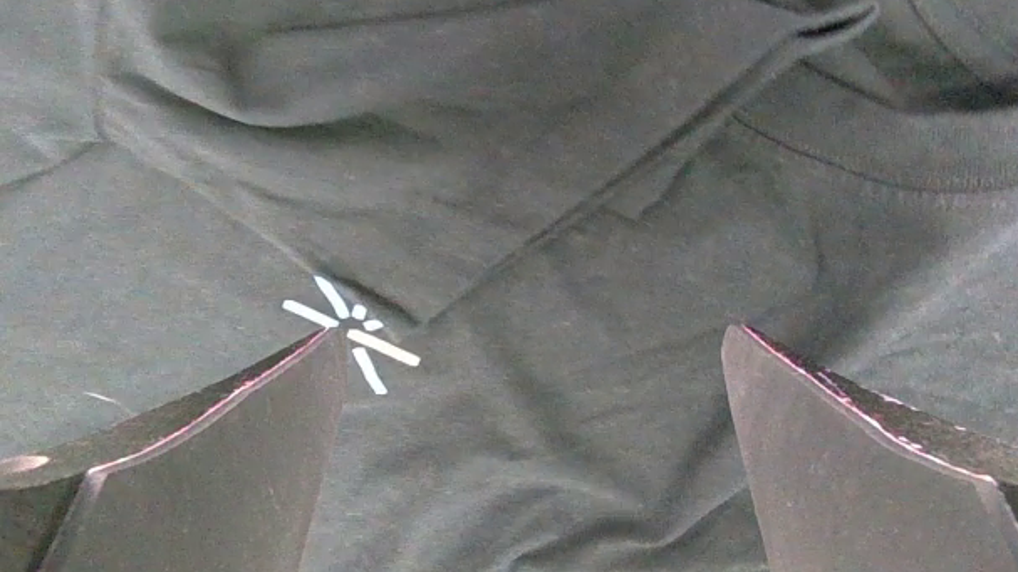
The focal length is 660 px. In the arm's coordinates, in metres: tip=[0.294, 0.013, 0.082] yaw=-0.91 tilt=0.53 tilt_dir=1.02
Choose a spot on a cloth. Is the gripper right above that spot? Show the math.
Cloth: pixel (554, 104)
Spot straight below the gripper: (579, 242)
Gap right in the picture ≈ -0.007 m
Gap up in the picture ≈ 0.045 m
Picture right, in the arm's axes = (cos(yaw), sin(yaw)) = (cos(-0.91), sin(-0.91)) = (0.614, -0.790)
Picture up, in the arm's axes = (-sin(yaw), cos(yaw)) = (0.790, 0.614)
Move = gap right · picture right + gap up · picture up = -0.007 · (0.614, -0.790) + 0.045 · (0.790, 0.614) = (0.031, 0.033) m
New position = tip + move = (0.294, 0.013) + (0.031, 0.033) = (0.325, 0.046) m
Length of the move = √(0.031² + 0.033²) = 0.045 m
Lined up (within 0.02 m)? 0.045 ≥ 0.02, so no
